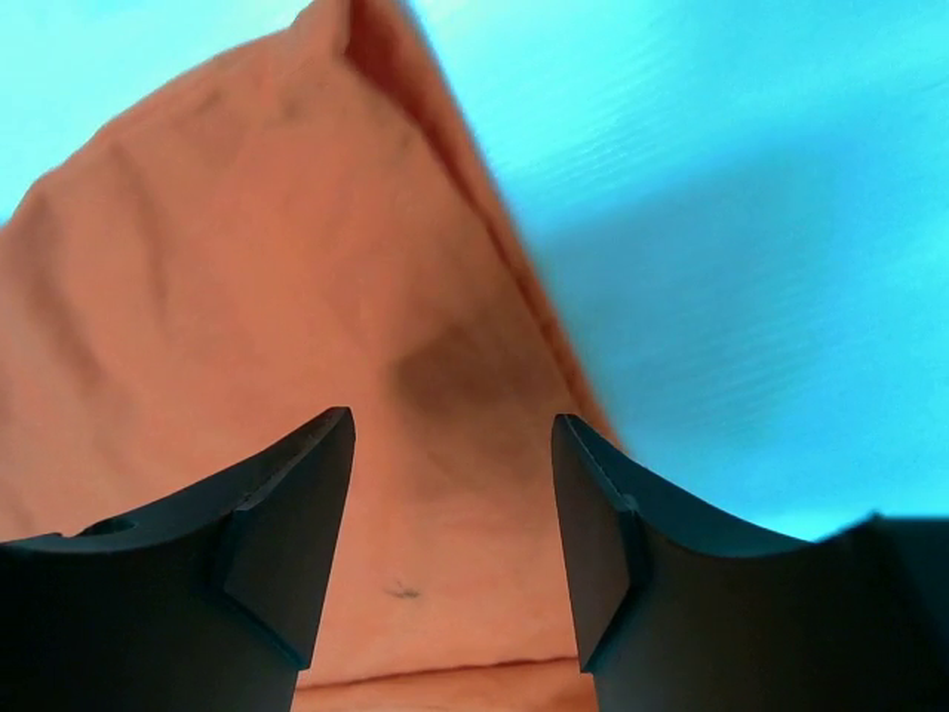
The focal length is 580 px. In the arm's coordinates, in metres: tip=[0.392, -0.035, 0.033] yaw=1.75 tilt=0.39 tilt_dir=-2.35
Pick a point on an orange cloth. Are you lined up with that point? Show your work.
Orange cloth: pixel (282, 244)
Going straight down, the gripper lands at: (473, 376)
Gap right in the picture ≈ -0.056 m
Gap up in the picture ≈ 0.035 m
Picture right, in the arm's axes = (cos(yaw), sin(yaw)) = (cos(1.75), sin(1.75)) = (-0.178, 0.984)
Picture up, in the arm's axes = (-sin(yaw), cos(yaw)) = (-0.984, -0.178)
Move = gap right × picture right + gap up × picture up = -0.056 × (-0.178, 0.984) + 0.035 × (-0.984, -0.178) = (-0.024, -0.061) m
Goal = tip + move = (0.392, -0.035) + (-0.024, -0.061) = (0.368, -0.096) m
Distance to move = √((-0.024)² + (-0.061)²) = 0.066 m
Lined up (within 0.02 m)? 0.066 ≥ 0.02, so no
